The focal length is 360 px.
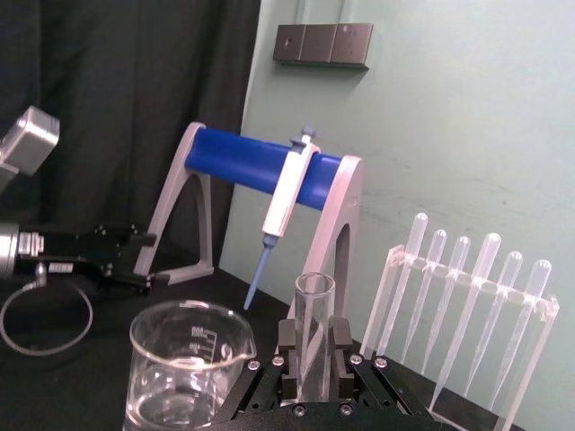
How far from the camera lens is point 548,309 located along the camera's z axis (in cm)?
31.6

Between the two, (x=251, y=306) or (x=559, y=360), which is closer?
(x=251, y=306)

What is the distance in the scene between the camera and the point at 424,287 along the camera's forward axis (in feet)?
1.252

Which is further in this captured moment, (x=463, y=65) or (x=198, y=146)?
(x=463, y=65)

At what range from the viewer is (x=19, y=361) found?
1.212ft

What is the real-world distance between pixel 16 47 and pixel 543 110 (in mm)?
951

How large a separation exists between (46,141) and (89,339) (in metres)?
0.255

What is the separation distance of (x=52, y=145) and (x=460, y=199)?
705 mm

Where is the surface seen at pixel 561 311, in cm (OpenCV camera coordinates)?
(50.5, 17.4, 64.6)

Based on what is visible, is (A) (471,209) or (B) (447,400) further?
(A) (471,209)

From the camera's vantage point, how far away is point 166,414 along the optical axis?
0.253m

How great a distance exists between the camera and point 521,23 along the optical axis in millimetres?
644

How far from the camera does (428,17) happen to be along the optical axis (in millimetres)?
733

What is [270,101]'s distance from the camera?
38.84 inches

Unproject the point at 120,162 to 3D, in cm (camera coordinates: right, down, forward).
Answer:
(-40.1, -13.2, 85.1)

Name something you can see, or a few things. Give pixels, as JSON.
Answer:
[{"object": "tube", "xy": [314, 314]}]

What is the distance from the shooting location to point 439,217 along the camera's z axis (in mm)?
754

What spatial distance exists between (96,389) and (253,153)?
33.5 cm
